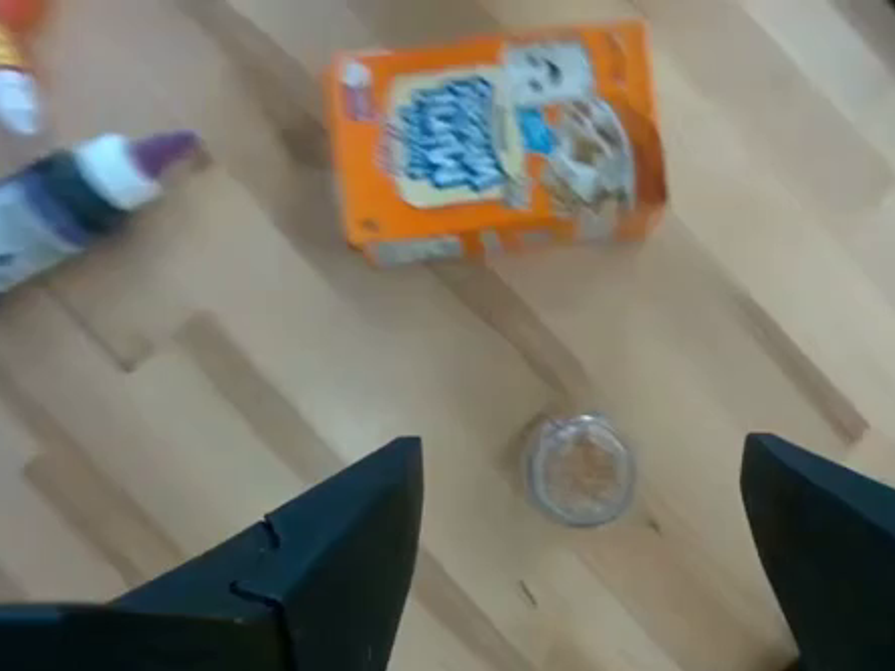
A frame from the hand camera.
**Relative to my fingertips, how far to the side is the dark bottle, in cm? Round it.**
20 left

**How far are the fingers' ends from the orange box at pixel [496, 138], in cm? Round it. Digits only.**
17

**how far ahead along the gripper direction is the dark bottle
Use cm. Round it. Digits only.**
15

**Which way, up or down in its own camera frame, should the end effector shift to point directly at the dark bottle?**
up

